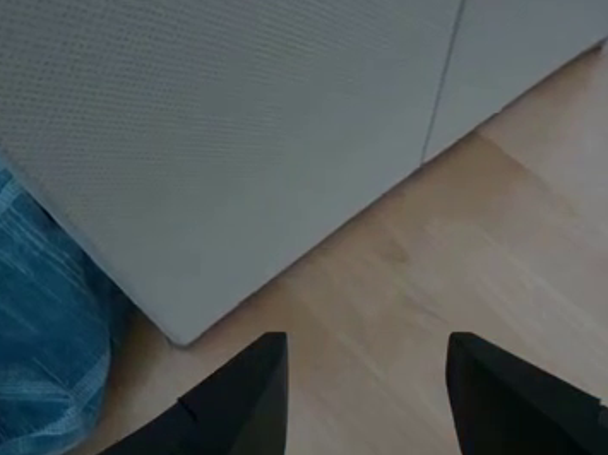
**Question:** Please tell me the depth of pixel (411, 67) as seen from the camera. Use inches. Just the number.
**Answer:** 7.6

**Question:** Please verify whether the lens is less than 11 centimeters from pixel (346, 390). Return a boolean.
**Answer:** False

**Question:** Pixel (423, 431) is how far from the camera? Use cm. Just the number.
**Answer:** 21.7

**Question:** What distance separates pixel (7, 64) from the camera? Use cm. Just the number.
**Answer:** 10.5

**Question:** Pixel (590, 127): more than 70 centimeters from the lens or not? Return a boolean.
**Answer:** False

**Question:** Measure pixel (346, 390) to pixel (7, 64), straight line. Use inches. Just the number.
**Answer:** 6.8

